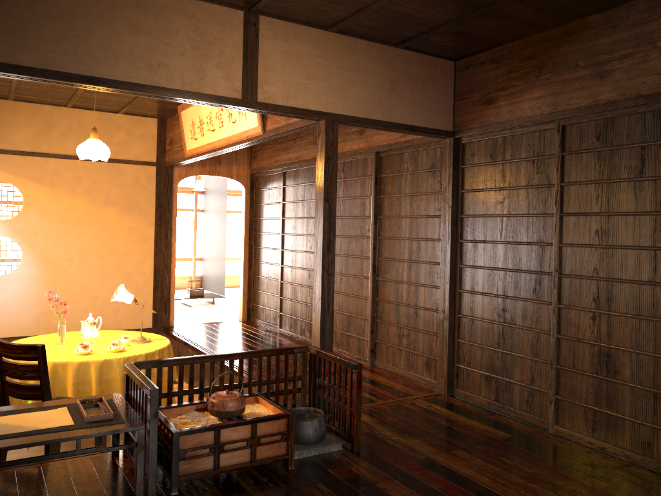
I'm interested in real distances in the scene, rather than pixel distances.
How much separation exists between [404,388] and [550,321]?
4.58ft

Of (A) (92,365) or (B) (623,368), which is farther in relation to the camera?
(A) (92,365)

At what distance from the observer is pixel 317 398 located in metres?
3.65

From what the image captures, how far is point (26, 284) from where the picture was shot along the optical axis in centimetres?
636

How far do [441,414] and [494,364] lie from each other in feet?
1.78

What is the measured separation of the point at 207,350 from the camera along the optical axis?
5.90 m

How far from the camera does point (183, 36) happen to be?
131 inches

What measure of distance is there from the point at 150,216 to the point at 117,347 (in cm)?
281

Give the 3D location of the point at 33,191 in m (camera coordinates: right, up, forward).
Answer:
(-3.31, 0.45, 6.39)

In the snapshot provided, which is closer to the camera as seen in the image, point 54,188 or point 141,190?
point 54,188

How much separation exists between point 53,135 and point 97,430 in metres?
4.87

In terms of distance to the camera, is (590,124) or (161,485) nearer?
(161,485)

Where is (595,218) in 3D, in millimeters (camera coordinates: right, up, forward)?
(1588, 77, 3428)

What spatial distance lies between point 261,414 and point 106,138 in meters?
4.83

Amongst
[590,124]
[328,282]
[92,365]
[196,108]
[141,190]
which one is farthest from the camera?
[141,190]

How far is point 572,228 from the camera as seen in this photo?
3.56m

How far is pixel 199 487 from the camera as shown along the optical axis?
109 inches

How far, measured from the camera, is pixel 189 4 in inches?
132

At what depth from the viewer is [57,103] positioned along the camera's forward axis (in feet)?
21.1

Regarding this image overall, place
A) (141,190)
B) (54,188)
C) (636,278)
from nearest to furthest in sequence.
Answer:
1. (636,278)
2. (54,188)
3. (141,190)

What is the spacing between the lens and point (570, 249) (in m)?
3.57

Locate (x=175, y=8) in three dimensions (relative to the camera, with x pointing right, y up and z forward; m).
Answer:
(-0.90, 1.29, 3.30)

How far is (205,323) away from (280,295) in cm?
125
